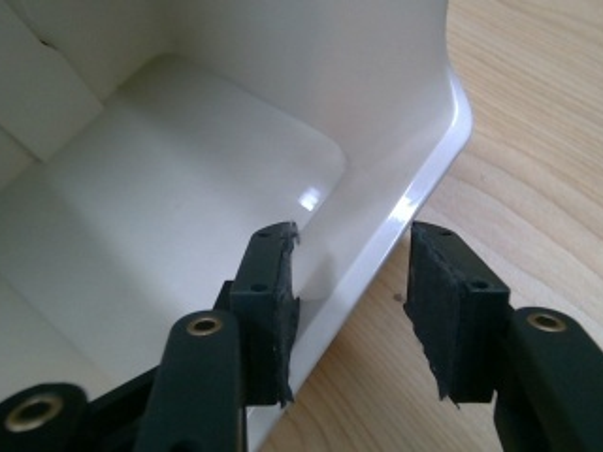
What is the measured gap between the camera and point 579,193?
0.528 feet

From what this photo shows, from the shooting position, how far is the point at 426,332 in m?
0.085

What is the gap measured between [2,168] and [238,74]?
0.370 ft

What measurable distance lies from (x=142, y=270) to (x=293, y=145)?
83mm

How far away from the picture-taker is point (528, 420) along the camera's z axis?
0.062m

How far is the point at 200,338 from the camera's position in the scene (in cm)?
6.6

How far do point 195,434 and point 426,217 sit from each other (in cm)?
13.6

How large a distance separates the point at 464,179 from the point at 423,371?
3.18 inches

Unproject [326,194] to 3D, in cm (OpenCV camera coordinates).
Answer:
(1.1, -1.3, 17.5)

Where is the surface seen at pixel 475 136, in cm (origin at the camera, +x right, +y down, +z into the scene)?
(7.8, -4.0, 17.9)

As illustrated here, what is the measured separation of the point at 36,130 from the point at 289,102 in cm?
11.3

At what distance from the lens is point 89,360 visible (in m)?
0.152

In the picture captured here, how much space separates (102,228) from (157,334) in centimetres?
5.5

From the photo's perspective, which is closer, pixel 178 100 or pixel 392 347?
pixel 392 347

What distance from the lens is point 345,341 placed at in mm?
149

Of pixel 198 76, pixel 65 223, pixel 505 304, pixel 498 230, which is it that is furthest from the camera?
pixel 198 76

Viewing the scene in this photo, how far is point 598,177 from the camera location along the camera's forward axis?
163 mm

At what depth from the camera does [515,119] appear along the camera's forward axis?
0.590 feet

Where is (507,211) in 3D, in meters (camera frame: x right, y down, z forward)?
(0.083, -0.006, 0.162)

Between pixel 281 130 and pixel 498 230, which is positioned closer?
pixel 498 230

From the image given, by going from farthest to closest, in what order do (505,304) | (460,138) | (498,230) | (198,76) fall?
(198,76), (498,230), (460,138), (505,304)

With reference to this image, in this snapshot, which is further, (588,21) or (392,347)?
(588,21)

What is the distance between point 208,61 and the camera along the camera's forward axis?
0.203m
